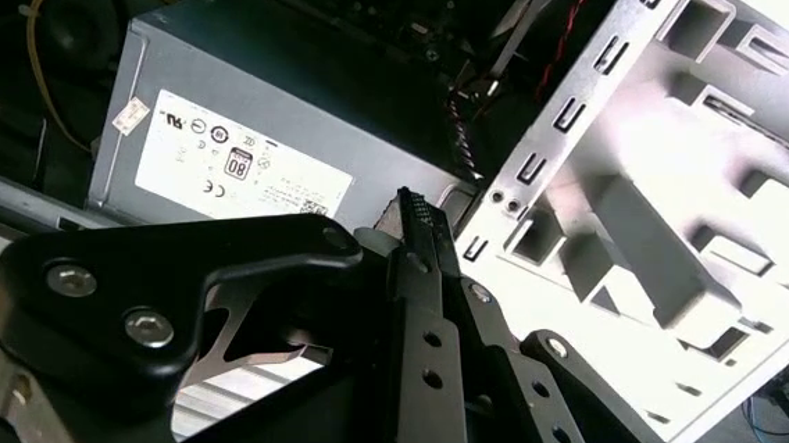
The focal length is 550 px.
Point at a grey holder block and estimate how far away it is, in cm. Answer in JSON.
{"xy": [698, 308], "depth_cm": 25.4}
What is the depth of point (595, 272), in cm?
37.6
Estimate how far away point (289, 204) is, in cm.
22.1
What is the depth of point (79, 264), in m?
0.080
